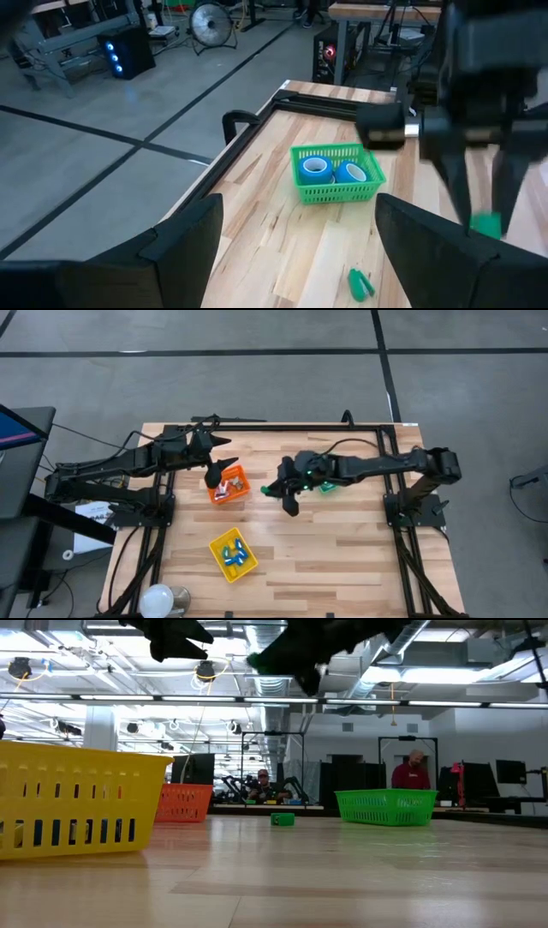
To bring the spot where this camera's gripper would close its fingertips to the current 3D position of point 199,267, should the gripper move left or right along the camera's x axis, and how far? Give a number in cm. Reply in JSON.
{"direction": "left", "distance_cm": 3.3}

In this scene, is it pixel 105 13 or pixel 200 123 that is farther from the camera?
pixel 105 13

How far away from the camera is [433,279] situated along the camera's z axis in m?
0.074

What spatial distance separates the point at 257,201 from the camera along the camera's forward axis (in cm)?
51.2

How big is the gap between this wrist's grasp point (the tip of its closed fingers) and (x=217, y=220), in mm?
33

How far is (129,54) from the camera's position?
3.208 m

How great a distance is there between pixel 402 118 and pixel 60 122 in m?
3.133

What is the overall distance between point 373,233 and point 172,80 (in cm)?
315.6

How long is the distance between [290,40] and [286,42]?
3.99 inches

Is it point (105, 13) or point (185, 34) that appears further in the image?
point (185, 34)

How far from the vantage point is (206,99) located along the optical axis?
2.742 meters

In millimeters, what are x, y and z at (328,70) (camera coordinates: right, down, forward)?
(482, -788, 2535)

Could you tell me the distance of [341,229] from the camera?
1.485 feet

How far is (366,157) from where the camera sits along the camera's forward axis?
20.71 inches

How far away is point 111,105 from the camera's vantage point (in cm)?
273.9

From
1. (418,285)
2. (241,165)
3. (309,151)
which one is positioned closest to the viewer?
(418,285)

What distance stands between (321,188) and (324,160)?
0.068 m

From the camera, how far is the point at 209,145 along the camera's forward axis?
2.111 meters

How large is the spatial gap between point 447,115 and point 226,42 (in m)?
4.242

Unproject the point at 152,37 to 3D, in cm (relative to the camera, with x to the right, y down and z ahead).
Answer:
(-178.6, -172.6, 397.4)

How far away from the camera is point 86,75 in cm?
340.2

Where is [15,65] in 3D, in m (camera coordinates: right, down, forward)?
(-3.147, -1.106, 3.328)

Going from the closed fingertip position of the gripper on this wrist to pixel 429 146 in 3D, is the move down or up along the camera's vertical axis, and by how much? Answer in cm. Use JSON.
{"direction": "up", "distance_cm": 2.7}

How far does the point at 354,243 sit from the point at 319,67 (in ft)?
7.767

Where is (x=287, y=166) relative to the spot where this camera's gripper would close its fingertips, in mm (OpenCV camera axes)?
(14, 1, 474)

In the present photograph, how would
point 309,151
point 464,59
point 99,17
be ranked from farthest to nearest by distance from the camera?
point 99,17 → point 309,151 → point 464,59

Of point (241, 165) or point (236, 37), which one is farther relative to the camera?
point (236, 37)
